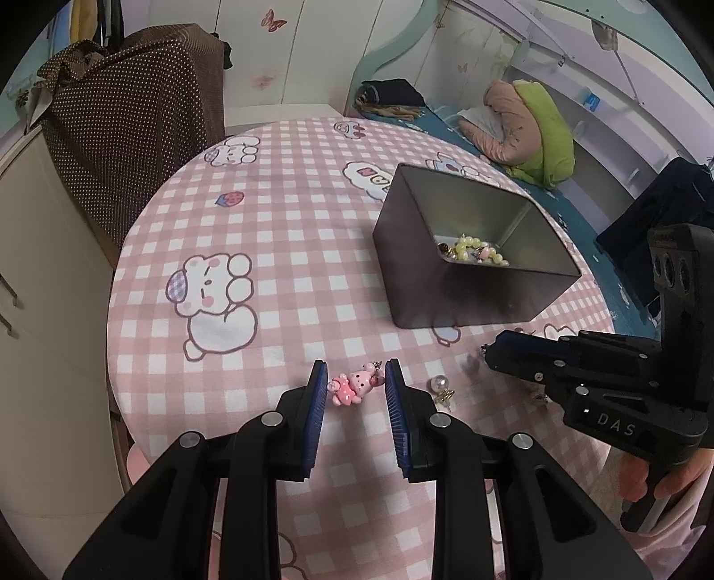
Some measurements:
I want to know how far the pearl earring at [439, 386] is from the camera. 164 mm.
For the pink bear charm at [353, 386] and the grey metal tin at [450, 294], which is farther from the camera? The grey metal tin.
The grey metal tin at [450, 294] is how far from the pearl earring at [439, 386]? 59 mm.
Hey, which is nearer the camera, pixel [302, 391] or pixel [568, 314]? Pixel [302, 391].
